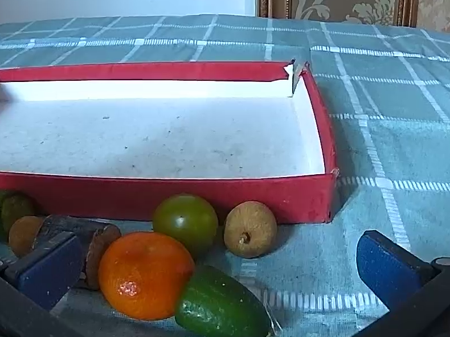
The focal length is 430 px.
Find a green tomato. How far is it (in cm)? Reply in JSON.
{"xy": [188, 218], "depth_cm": 20.7}
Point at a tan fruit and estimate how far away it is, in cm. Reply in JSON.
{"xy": [251, 226], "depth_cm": 21.3}
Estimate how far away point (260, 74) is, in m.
0.397
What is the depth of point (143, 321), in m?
0.182
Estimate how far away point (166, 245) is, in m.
0.185
